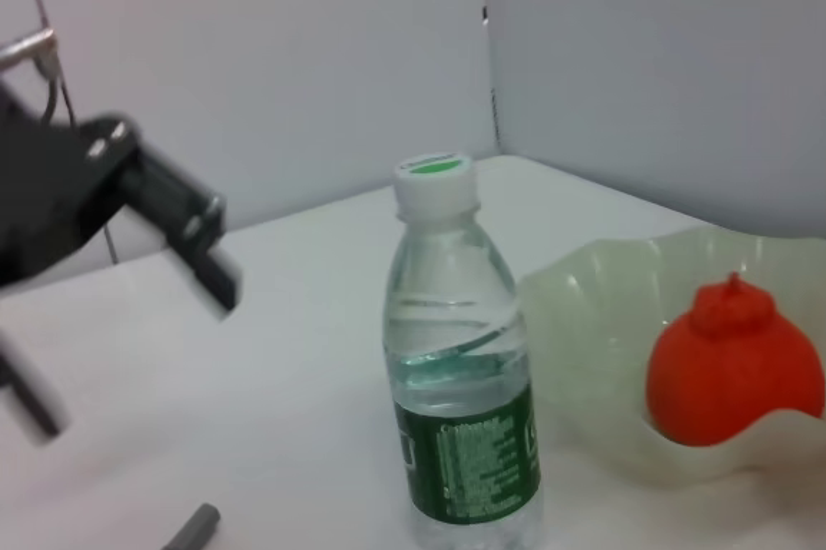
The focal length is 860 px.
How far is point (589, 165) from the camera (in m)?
0.823
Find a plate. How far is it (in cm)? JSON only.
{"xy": [601, 318], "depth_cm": 52.3}
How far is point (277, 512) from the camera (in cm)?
42.6
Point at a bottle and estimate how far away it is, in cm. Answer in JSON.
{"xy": [458, 383], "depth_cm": 33.4}
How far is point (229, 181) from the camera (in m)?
0.799
